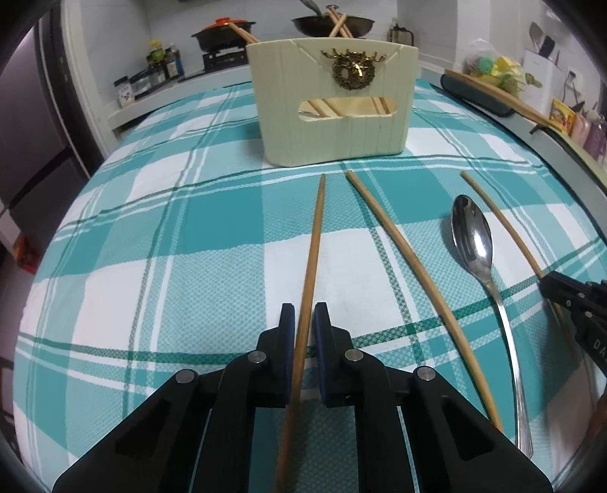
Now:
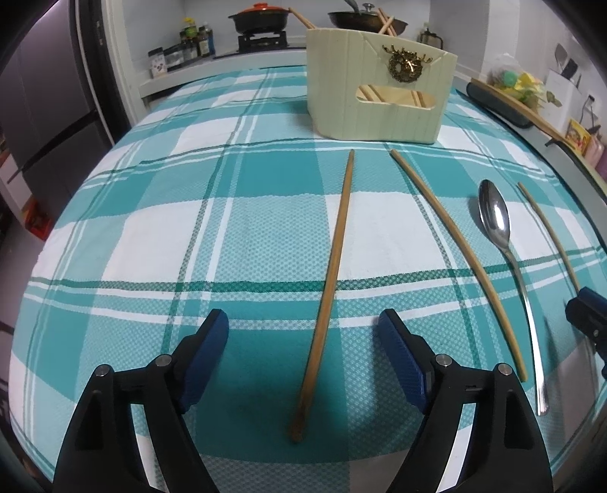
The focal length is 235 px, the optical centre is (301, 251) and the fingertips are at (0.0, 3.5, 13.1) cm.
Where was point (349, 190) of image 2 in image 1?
[292, 234]
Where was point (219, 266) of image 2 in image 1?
[160, 336]
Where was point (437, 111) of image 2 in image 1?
[400, 116]
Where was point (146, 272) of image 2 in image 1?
[104, 338]
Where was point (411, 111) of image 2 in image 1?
[368, 121]
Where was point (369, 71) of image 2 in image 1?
[311, 84]
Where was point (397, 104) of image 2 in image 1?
[351, 116]
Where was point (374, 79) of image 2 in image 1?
[319, 92]
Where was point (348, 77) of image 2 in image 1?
[287, 94]
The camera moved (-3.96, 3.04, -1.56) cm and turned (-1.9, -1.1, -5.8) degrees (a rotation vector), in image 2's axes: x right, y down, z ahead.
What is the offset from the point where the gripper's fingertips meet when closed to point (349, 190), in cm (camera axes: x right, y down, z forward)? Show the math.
Match in image 1: (292, 234)
Lens distortion: small
Without the rotation = (292, 234) rotated by (1.9, 1.1, 5.8) degrees = (299, 226)
Disparity in x = 299 - 349 = -50 px
Pixels from centre = 299 - 301 = -2 px
Depth = (focal length * move right - pixels from centre * move ahead) / disparity = (235 * (-3.96) - (-2) * (-1.56)) / (-50) = (-930.6 - 3.12) / (-50) = -933.72 / (-50) = 18.7 cm
Right of the camera ~ 4.0 cm
Down from the camera ~ -5.0 cm
Offset = (right, down, depth) - fingertips = (4.0, -5.0, 18.7) - (0.0, 3.5, 13.1) = (4.0, -8.5, 5.6) cm
If I closed now, would that point be between the fingertips? no
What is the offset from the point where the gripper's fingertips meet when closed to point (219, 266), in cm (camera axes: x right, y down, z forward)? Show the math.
Match in image 1: (160, 336)
Lens distortion: too large to triangulate
Estimated depth ~ 14.0 cm
Right of the camera ~ -5.1 cm
Down from the camera ~ 0.9 cm
Offset = (right, down, depth) - fingertips = (-5.1, 0.9, 14.0) - (0.0, 3.5, 13.1) = (-5.1, -2.6, 0.9) cm
If I closed now, would that point be between the fingertips? no
